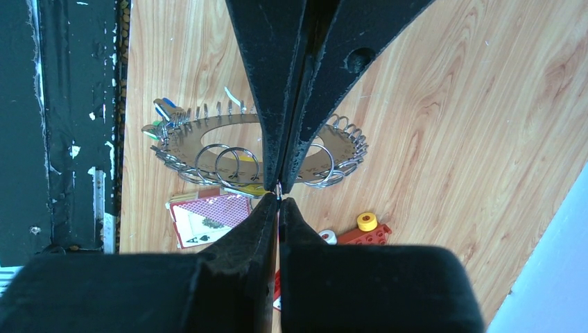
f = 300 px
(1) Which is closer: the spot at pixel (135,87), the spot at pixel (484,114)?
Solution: The spot at pixel (135,87).
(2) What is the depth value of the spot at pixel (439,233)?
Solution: Roughly 48.7 centimeters.
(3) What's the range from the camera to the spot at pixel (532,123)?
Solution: Roughly 44.4 centimeters.
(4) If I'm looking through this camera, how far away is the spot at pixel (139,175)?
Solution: Roughly 34.0 centimeters.
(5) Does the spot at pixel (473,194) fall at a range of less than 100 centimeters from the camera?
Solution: Yes.
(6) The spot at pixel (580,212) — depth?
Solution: Roughly 51.9 centimeters.
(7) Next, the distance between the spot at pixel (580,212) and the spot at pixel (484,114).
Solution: Roughly 30.0 centimeters.
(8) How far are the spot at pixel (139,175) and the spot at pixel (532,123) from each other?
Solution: Roughly 55.3 centimeters.
